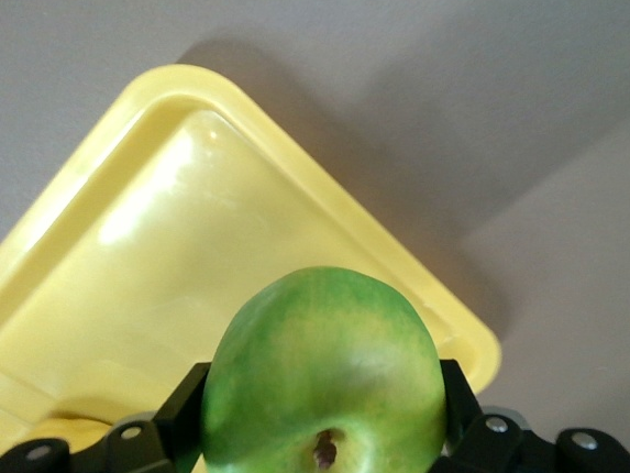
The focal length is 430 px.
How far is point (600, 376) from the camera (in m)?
0.309
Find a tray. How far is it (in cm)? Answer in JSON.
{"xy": [221, 239], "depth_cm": 25.0}
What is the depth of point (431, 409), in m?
0.121
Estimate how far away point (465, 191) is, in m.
0.243
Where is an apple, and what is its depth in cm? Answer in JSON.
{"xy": [324, 382], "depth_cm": 11.3}
